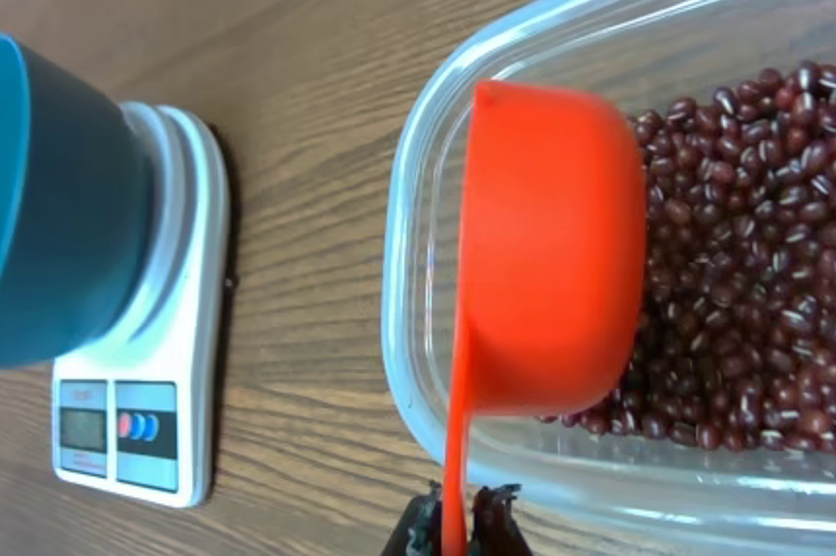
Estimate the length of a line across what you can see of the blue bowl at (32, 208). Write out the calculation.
True size ≈ 13.9 cm
Edges: (8, 366), (52, 62)
Size in the image = √((52 − 8)² + (366 − 62)²) = 307 px
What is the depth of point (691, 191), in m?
0.170
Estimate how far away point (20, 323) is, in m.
0.270
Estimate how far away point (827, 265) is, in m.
0.148
